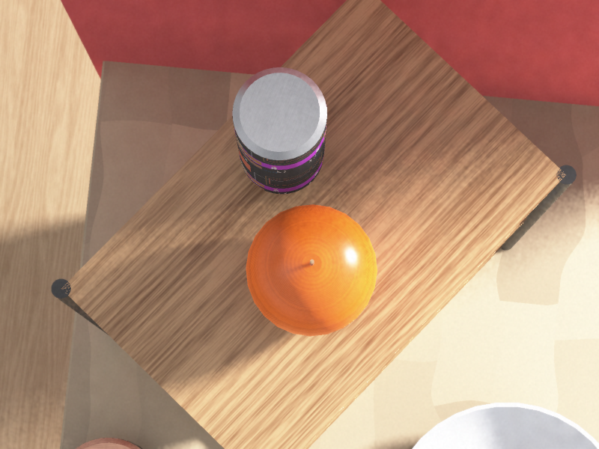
Prompt: How far away does the can @ (x=280, y=129) sit from the point where this was shot? (Unit: inches) Roughly is fine.
Response: 40

Prompt: Looking at this photo, is the spot at pixel (x=474, y=421) or the spot at pixel (x=387, y=81) farther from where the picture was taken?
Response: spot at pixel (x=474, y=421)

Prompt: Compare the depth of the spot at pixel (x=293, y=105) and the spot at pixel (x=42, y=25); which is closer to the camera?
Response: spot at pixel (x=293, y=105)

Prompt: Quick one: depth of the spot at pixel (x=454, y=135)? (Unit: inches) Roughly is fine.
Response: 46

